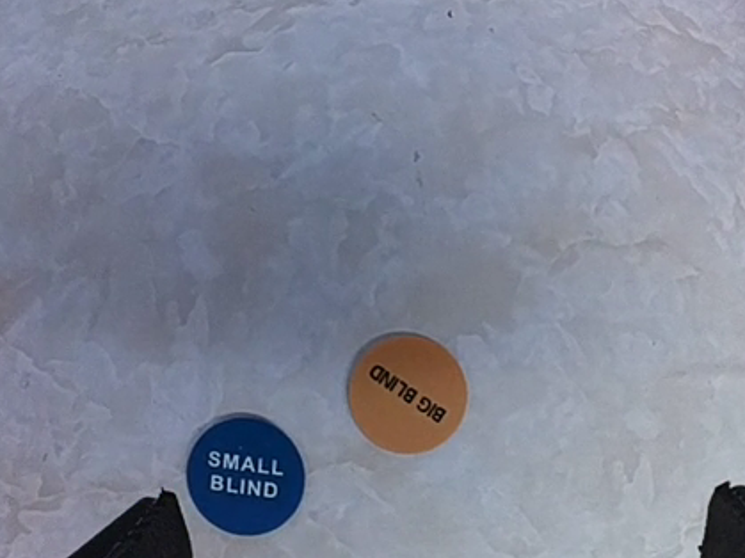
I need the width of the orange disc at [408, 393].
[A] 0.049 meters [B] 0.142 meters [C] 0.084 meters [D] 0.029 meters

[A]

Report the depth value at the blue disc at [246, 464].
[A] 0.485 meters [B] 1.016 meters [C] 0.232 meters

[C]

